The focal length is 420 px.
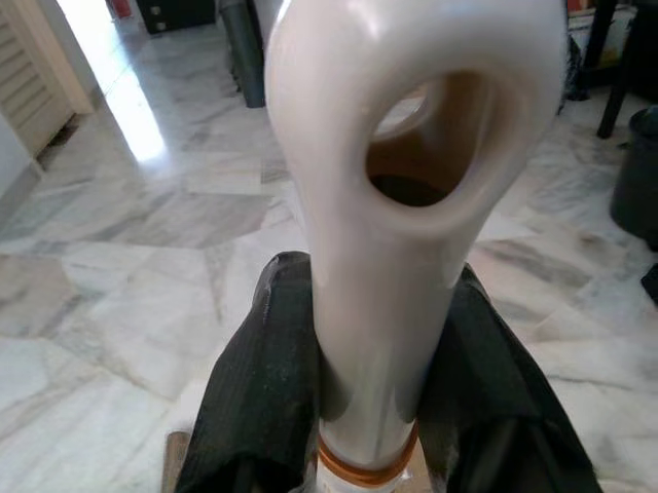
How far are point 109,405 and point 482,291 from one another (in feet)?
3.48

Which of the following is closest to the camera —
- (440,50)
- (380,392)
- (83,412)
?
(440,50)

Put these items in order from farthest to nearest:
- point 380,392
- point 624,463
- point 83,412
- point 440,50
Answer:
point 83,412 → point 624,463 → point 380,392 → point 440,50

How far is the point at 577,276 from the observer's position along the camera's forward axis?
1053mm

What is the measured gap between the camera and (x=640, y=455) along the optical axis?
777 mm

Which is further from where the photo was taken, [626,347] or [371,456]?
[626,347]

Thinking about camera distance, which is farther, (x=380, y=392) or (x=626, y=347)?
(x=626, y=347)

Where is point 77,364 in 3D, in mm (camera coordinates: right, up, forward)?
(-627, -291, 1026)

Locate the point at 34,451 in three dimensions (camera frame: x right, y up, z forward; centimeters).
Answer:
(-62.7, -43.2, 88.0)

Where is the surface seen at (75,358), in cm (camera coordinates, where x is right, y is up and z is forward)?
(-63.9, -28.1, 103.7)

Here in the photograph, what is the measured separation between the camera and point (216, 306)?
111.0 centimetres

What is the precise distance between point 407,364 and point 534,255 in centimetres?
118.6

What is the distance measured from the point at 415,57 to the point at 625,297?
1.18 meters

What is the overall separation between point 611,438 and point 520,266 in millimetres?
435

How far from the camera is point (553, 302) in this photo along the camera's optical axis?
999mm

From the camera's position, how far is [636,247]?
3.641ft

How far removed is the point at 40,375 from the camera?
1014mm

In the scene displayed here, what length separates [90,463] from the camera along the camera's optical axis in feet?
2.78

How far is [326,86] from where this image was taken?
48mm

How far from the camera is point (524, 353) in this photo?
0.07 metres

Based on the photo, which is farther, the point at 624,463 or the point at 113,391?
the point at 113,391

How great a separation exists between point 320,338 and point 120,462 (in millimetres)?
982

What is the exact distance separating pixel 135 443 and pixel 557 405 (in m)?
0.99
